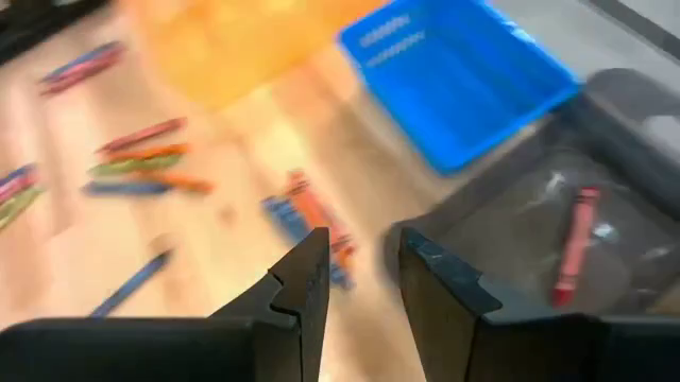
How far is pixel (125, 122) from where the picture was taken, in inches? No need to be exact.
About 14in.
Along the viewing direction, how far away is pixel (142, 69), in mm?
About 392mm.
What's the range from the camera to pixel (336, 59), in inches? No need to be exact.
About 14in.
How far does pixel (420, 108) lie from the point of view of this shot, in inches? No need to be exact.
About 12in.
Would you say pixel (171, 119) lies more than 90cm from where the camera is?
No.
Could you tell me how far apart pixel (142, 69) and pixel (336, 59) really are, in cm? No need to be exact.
About 23cm.
